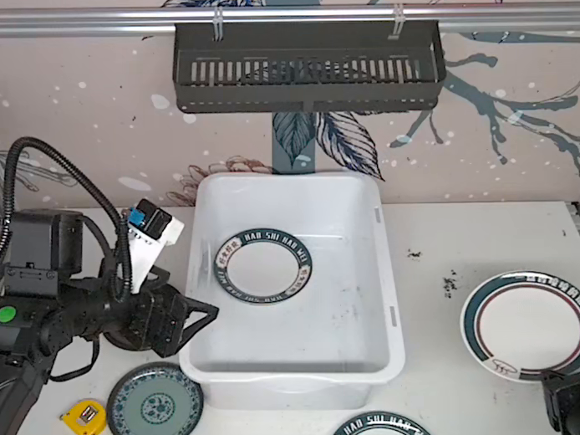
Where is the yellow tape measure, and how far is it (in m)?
(89, 417), 0.928 m
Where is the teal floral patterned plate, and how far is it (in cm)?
(152, 407), 95.8 cm
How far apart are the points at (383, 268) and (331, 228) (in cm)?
25.6
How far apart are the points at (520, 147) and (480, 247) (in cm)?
20.6
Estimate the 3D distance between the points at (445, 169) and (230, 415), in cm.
64.8
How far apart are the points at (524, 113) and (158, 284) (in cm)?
76.9
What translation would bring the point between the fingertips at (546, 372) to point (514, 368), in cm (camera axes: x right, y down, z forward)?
-3.6, -0.2, 2.0
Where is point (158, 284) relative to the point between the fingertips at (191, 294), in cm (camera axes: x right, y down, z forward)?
-4.4, -1.0, 2.1
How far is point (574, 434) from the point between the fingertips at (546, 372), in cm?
12.4
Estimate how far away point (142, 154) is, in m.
1.178
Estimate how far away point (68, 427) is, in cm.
94.2
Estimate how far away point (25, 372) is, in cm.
48.5
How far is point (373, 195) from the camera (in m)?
1.071
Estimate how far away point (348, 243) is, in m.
1.173
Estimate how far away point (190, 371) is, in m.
0.844
